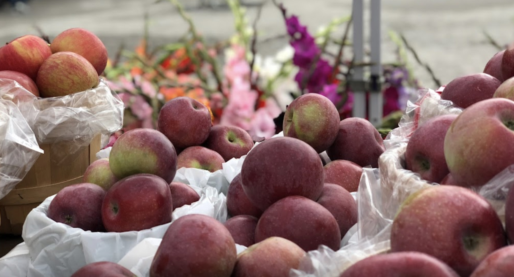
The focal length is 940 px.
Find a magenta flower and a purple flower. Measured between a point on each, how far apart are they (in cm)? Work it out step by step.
Magenta flower: at (307, 61), depth ≈ 251.2 cm
Purple flower: at (314, 76), depth ≈ 253.2 cm
Gap across the image ≈ 4.5 cm
Depth gap = 253.2 − 251.2 = 2.0 cm
Straight-line distance = √(gap across the image² + depth gap²) = √(4.5² + 2.0²) = 4.9 cm
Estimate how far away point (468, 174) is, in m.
1.405
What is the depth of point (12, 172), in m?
1.750
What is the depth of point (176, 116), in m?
1.746
